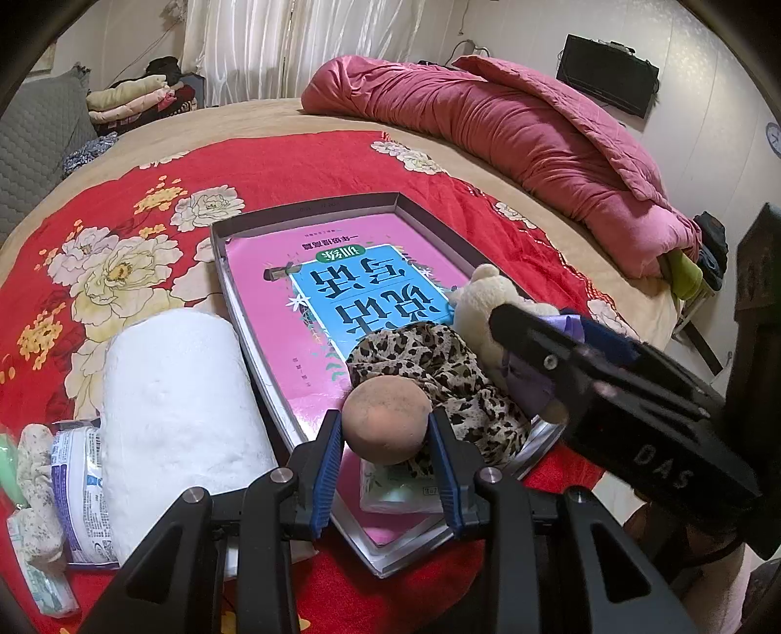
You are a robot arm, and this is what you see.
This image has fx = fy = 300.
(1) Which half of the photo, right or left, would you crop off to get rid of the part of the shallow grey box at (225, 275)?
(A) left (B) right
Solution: (A)
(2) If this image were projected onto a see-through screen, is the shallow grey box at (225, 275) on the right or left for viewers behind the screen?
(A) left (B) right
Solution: (B)
